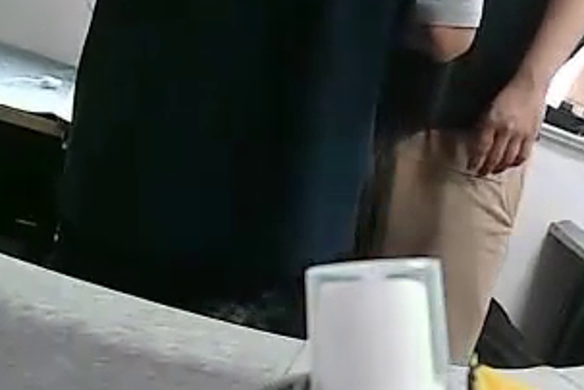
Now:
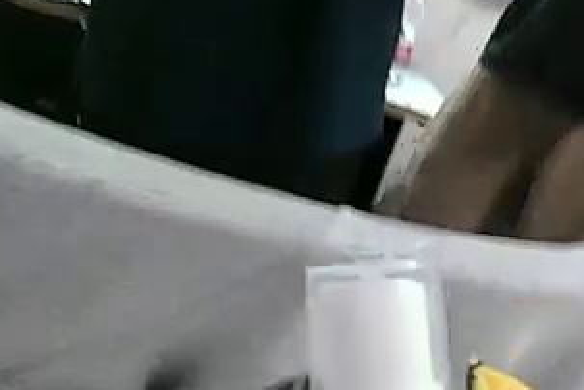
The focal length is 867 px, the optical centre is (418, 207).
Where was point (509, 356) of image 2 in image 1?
out of view
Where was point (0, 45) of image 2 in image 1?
out of view
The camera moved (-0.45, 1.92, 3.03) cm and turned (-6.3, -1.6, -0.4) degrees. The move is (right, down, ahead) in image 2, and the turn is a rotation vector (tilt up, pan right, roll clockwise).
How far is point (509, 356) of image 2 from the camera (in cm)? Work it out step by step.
In image 1: out of view, so can't triangulate
Depth ≈ 51.5 cm
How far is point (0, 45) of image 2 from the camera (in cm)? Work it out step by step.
In image 1: out of view, so can't triangulate
Depth ≈ 139.4 cm
